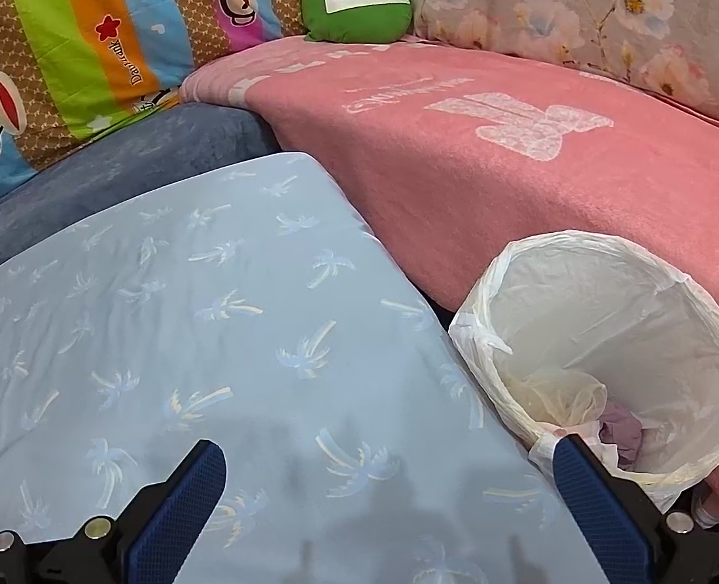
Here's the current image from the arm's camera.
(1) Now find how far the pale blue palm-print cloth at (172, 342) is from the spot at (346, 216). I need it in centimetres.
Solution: 21.3 centimetres
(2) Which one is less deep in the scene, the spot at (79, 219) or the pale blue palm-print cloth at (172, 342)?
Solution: the pale blue palm-print cloth at (172, 342)
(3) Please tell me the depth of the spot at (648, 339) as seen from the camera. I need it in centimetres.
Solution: 33.2 centimetres
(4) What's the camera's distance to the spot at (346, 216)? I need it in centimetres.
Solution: 41.2 centimetres
